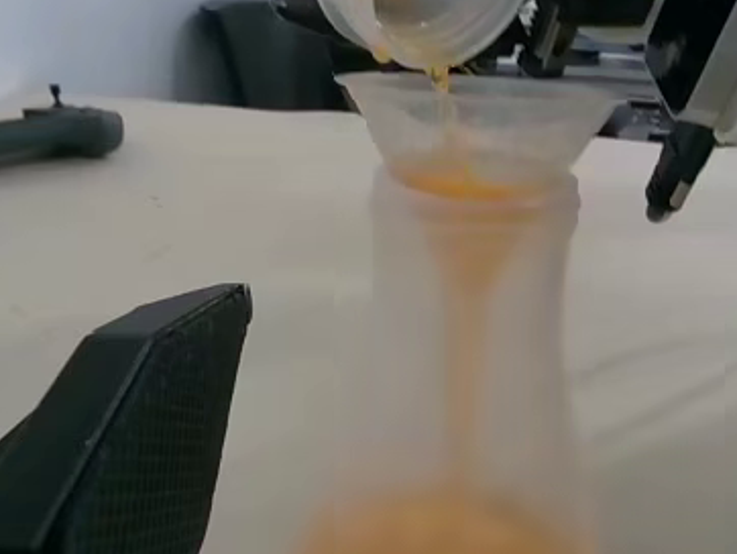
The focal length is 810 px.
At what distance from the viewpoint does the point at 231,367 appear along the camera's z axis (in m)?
0.098

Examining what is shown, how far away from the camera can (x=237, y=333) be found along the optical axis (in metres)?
0.100

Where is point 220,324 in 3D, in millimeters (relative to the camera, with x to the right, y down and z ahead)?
(-16, 5, 94)

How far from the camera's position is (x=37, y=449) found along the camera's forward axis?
0.215ft

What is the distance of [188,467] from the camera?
0.269 feet

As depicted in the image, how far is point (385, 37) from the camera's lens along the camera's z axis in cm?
17.1

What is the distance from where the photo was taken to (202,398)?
0.284 ft

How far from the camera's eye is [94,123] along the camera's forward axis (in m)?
0.693

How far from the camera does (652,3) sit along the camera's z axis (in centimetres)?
18.3

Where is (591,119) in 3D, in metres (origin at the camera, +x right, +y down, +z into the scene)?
(0.054, -0.038, 0.190)

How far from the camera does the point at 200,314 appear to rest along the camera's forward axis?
8.8 cm
